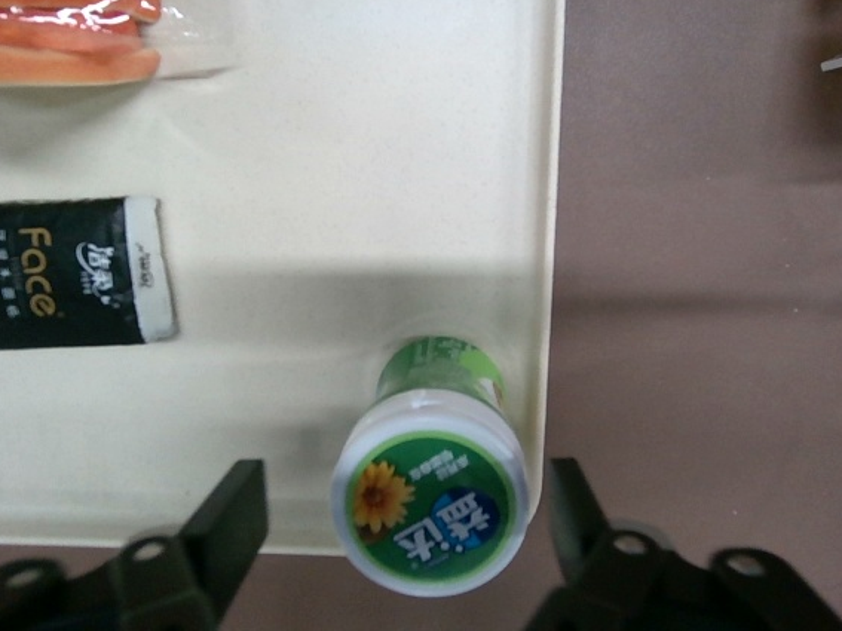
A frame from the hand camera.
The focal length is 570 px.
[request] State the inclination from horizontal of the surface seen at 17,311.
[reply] 3°.
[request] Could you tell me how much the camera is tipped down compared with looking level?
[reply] 75°.
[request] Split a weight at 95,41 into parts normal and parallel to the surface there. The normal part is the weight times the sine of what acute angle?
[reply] 20°.
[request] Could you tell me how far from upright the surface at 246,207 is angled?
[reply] 89°.
